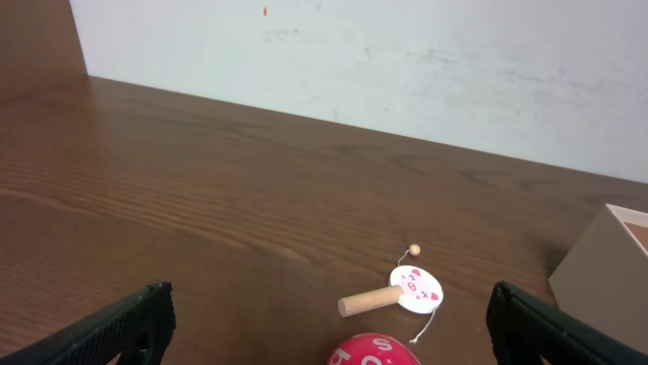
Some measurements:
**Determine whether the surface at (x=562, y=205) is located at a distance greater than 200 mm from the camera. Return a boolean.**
true

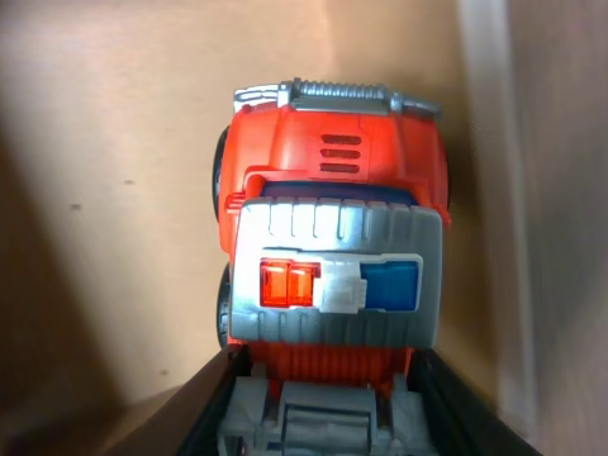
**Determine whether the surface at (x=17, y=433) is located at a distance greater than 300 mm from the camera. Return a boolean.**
false

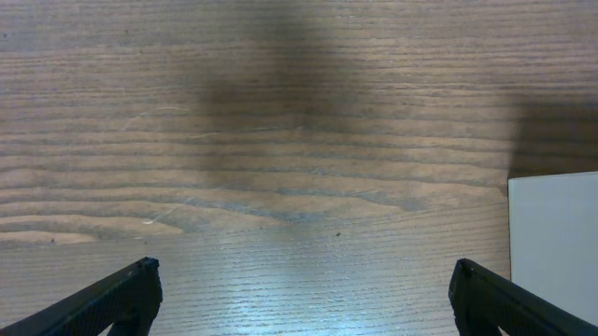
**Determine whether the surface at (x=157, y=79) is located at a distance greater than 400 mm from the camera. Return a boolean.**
false

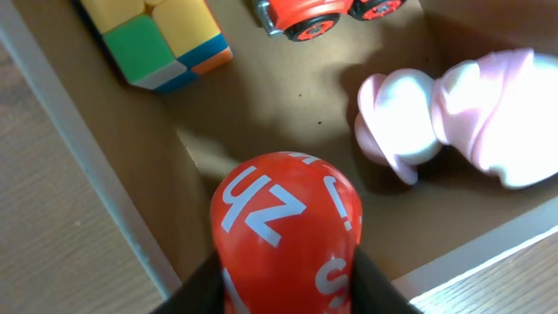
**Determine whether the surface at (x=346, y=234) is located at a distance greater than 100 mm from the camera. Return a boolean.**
false

